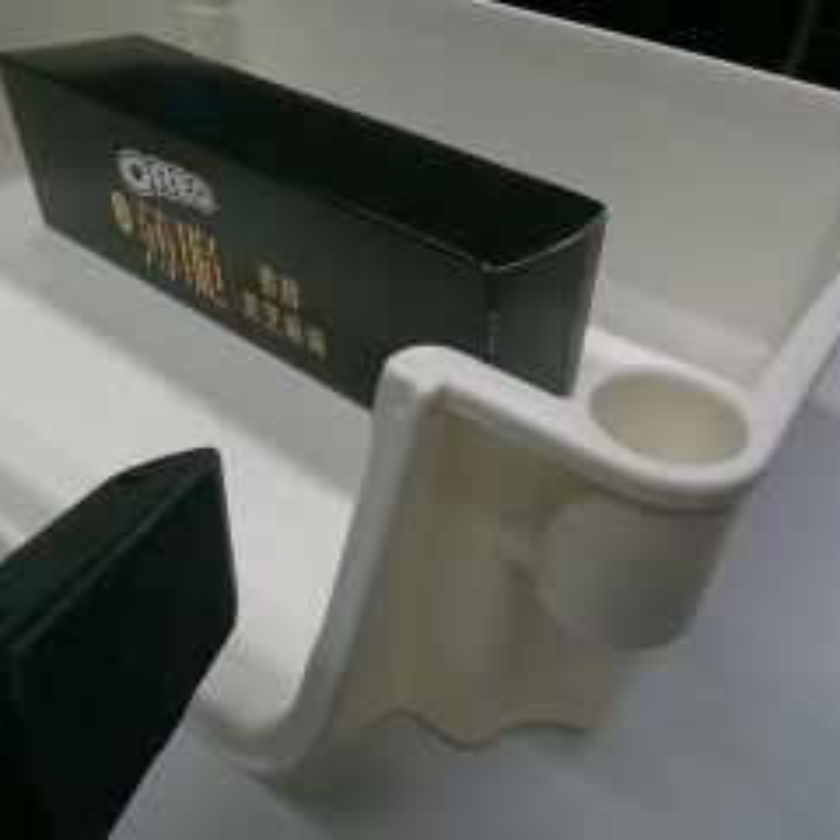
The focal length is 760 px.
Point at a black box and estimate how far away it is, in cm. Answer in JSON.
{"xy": [299, 225], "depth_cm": 17.8}
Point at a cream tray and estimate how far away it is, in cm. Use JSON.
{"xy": [666, 421], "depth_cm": 8.2}
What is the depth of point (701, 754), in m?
0.14
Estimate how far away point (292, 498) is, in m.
0.17
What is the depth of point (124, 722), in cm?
6.9
